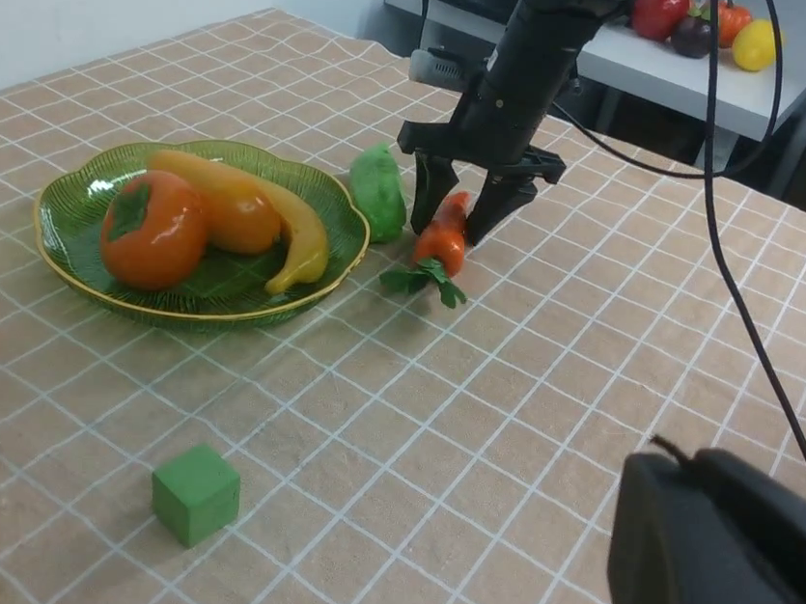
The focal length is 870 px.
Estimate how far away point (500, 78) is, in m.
0.633
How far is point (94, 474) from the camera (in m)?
0.530
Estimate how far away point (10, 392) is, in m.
0.577
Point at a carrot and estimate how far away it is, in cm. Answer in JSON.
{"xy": [437, 259], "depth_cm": 69.7}
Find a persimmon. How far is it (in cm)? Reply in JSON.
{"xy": [154, 228], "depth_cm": 61.9}
